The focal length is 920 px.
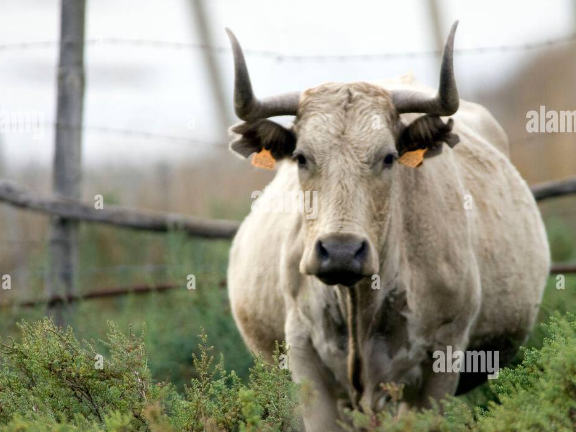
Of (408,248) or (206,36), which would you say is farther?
(206,36)

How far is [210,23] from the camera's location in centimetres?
2143

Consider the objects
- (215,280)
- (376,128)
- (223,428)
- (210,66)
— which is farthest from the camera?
(210,66)

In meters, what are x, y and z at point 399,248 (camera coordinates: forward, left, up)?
(4.79, -0.58, -0.17)

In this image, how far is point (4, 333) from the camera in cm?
723

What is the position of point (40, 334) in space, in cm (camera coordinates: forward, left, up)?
(389, 105, -50)

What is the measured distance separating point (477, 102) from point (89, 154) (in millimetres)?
5163

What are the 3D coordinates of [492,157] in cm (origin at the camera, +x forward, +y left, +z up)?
(600, -133, 38)

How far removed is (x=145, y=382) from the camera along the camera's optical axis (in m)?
3.82

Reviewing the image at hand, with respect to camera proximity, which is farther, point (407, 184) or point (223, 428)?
point (407, 184)

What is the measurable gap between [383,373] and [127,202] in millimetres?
7353

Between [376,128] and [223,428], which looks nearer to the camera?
[223,428]

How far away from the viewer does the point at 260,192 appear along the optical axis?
649 cm

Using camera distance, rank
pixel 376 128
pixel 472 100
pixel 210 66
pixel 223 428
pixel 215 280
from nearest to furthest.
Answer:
pixel 223 428, pixel 376 128, pixel 215 280, pixel 472 100, pixel 210 66

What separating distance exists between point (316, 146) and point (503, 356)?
7.02 ft

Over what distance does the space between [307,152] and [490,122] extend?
8.90 ft

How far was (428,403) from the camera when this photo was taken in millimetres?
4850

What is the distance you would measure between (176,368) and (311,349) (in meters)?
1.97

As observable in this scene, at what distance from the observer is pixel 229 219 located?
10920 mm

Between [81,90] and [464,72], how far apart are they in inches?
152

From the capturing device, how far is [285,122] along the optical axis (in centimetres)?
681

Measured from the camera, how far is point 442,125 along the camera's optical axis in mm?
4742

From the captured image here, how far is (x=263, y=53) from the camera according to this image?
7.70 meters
